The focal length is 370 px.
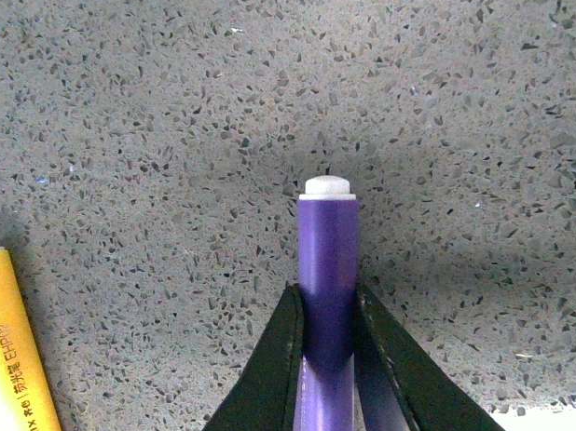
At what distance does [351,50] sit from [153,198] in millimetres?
73

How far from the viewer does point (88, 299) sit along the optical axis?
121 millimetres

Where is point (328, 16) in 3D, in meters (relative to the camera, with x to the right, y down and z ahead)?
(0.011, -0.056, 0.105)

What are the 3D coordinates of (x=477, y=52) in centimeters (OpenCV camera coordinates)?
(5.0, -4.3, 9.8)

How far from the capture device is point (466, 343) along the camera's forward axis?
3.95 inches

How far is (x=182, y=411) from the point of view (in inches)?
4.59

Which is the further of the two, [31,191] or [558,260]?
[31,191]

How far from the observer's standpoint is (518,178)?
0.097 metres

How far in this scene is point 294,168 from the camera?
0.353 ft

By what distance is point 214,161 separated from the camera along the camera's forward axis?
112 mm

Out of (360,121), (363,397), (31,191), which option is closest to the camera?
(363,397)

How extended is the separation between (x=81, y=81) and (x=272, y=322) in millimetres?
100

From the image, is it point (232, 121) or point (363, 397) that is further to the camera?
point (232, 121)

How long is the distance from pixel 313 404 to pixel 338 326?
0.022 m

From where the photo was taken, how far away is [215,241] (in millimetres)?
113

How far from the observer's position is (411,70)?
0.101m

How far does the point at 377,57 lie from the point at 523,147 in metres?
0.045

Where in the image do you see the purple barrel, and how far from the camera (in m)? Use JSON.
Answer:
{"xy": [326, 254], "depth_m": 0.092}
